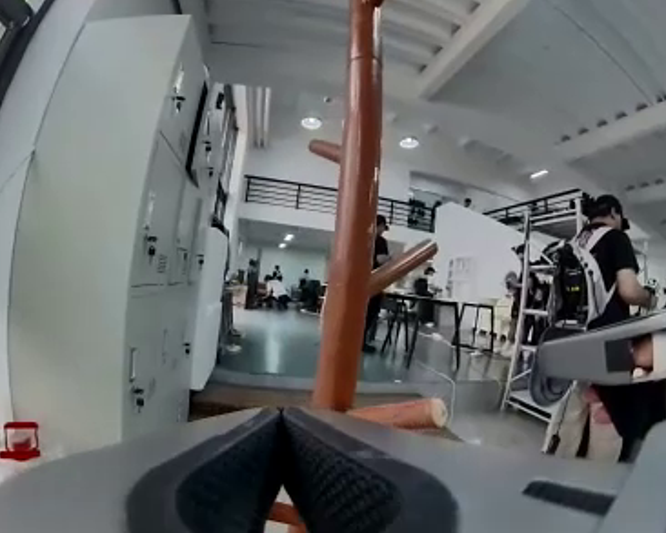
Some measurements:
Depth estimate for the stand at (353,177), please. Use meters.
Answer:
Its depth is about 0.210m.
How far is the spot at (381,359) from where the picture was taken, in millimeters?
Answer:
2899mm.
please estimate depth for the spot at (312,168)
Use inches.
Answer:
230.3in.
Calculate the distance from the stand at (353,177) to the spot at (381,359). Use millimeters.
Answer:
Just about 2936mm.
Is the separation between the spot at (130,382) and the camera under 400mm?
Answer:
no
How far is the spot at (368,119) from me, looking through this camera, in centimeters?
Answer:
21.4cm from the camera.
